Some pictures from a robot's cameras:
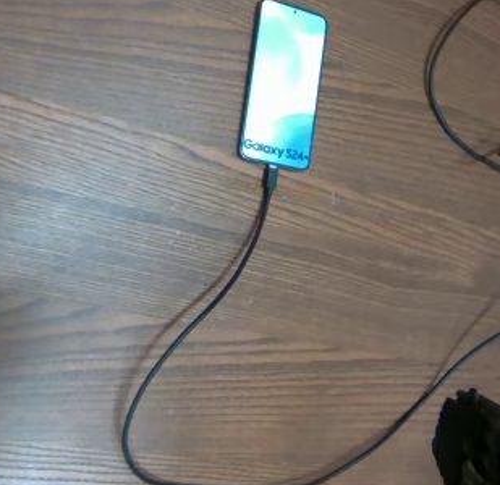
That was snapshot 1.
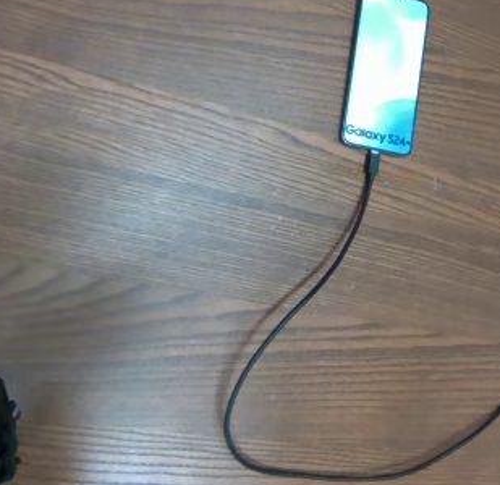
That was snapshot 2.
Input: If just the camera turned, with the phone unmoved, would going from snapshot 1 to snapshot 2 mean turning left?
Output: Yes.
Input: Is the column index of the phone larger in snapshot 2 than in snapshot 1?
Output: Yes.
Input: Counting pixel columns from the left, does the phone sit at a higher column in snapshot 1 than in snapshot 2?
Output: No.
